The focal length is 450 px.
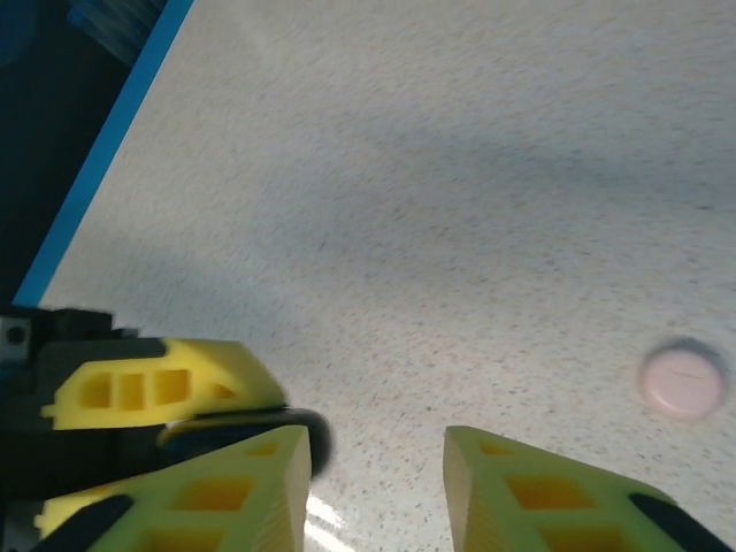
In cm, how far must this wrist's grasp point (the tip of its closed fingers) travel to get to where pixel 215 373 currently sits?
6.2

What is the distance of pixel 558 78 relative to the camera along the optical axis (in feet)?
1.395

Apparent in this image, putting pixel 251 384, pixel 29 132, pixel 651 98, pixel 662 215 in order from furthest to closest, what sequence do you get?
pixel 29 132
pixel 651 98
pixel 662 215
pixel 251 384

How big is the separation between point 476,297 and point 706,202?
192 millimetres

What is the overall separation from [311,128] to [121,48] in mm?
398

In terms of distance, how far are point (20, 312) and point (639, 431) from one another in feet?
1.228

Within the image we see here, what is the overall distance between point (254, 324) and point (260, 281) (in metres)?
0.048

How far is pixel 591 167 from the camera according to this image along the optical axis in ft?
1.281

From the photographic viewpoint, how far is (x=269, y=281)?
483mm

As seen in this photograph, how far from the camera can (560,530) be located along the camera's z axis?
0.190 ft

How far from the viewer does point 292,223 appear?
1.619 feet

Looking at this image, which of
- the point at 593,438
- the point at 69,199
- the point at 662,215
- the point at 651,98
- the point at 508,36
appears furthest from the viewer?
the point at 69,199

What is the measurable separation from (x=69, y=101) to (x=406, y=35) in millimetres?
500

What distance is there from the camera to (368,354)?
0.419 meters

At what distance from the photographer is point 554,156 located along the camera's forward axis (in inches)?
15.96

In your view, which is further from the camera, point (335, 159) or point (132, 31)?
point (132, 31)

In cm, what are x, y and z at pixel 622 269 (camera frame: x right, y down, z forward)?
(20.3, -0.9, 35.9)

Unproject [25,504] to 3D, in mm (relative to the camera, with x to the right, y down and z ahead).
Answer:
(-98, 64, 128)

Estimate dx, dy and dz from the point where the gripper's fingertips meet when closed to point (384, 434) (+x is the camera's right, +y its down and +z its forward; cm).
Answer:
(1.2, 9.9, 30.0)

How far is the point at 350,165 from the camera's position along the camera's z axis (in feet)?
1.597

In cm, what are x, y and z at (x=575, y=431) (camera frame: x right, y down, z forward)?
(15.6, 11.5, 34.0)

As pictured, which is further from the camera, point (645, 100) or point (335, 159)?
point (335, 159)

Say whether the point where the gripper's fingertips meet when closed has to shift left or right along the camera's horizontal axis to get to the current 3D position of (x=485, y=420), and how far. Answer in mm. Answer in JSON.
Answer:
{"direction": "right", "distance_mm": 93}

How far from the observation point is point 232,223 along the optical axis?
52.6 centimetres

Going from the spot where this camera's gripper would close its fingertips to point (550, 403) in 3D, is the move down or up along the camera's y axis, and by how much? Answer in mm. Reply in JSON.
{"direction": "down", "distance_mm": 61}

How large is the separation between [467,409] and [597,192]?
0.707 feet

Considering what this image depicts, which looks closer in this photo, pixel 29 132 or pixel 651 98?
pixel 651 98
